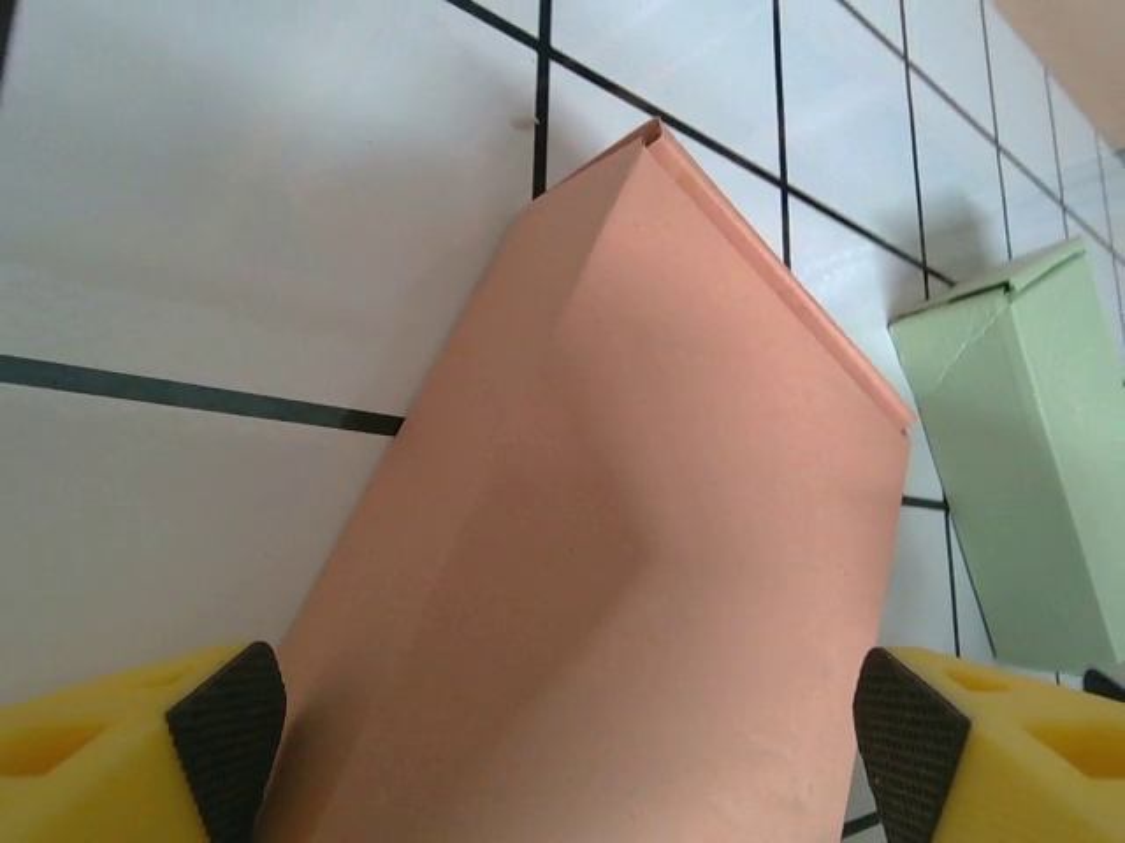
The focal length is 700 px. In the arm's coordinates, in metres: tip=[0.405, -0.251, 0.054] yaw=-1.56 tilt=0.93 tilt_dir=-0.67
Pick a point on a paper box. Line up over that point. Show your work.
Paper box: at (587, 622)
Where the gripper would land: (541, 673)
Gap right in the picture ~ 0.008 m
Gap up in the picture ~ 0.007 m
Picture right, in the arm's axes = (cos(yaw), sin(yaw)) = (cos(-1.56), sin(-1.56)) = (0.011, -1.000)
Picture up, in the arm's axes = (-sin(yaw), cos(yaw)) = (1.000, 0.011)
Move = gap right * picture right + gap up * picture up = 0.008 * (0.011, -1.000) + 0.007 * (1.000, 0.011) = (0.007, -0.008) m
Goal = tip + move = (0.405, -0.251) + (0.007, -0.008) = (0.412, -0.259) m
Length of the move = sqrt(0.007**2 + (-0.008)**2) = 0.011 m
Lined up before the move (within 0.02 m)? 0.011 < 0.02, so yes
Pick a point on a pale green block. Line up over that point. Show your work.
Pale green block: at (1009, 360)
Where the gripper would land: (541, 673)
Gap right in the picture ~ 0.201 m
Gap up in the picture ~ 0.086 m
Picture right, in the arm's axes = (cos(yaw), sin(yaw)) = (cos(-1.56), sin(-1.56)) = (0.011, -1.000)
Picture up, in the arm's axes = (-sin(yaw), cos(yaw)) = (1.000, 0.011)
Move = gap right * picture right + gap up * picture up = 0.201 * (0.011, -1.000) + 0.086 * (1.000, 0.011) = (0.088, -0.200) m
Goal = tip + move = (0.405, -0.251) + (0.088, -0.200) = (0.493, -0.451) m
Length of the move = sqrt(0.088**2 + (-0.200)**2) = 0.219 m
Lined up before the move (within 0.02 m)? 0.219 >= 0.02, so no
